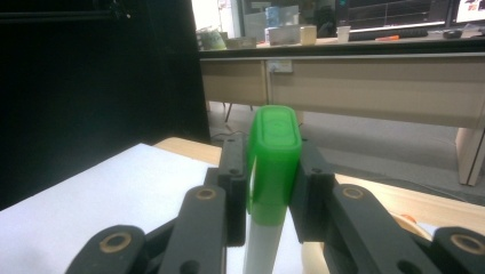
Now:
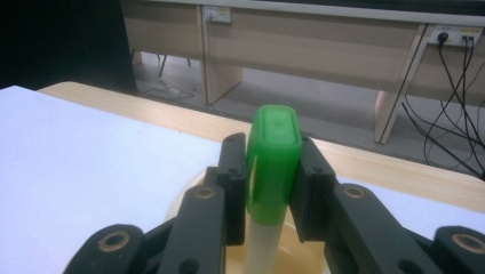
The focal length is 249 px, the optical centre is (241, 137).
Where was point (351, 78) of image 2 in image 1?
[422, 116]
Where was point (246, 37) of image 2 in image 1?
[307, 83]
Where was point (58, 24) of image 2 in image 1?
[155, 88]
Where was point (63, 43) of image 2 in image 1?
[157, 102]
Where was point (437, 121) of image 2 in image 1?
out of view
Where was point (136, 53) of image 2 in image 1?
[205, 102]
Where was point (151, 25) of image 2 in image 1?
[221, 79]
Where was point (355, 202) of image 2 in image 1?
on the gripper
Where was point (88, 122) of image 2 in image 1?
[198, 171]
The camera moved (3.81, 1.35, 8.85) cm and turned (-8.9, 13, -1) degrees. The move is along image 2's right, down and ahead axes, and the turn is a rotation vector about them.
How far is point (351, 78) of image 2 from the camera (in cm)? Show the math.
In image 1: (422, 116)
Lens distortion: small
With the camera's turn undone = (422, 116) rotated by (8.9, -13, 1) degrees = (350, 84)
Disparity in y = 84 - 78 = 6 px, too small to triangulate
Depth by eye ≈ 139.2 cm
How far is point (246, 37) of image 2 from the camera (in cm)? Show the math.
In image 1: (307, 83)
Lens distortion: small
With the camera's turn undone = (307, 83) rotated by (8.9, -13, 1) degrees = (252, 44)
Disparity in y = 44 - 37 = 7 px, too small to triangulate
Depth by eye ≈ 148.7 cm
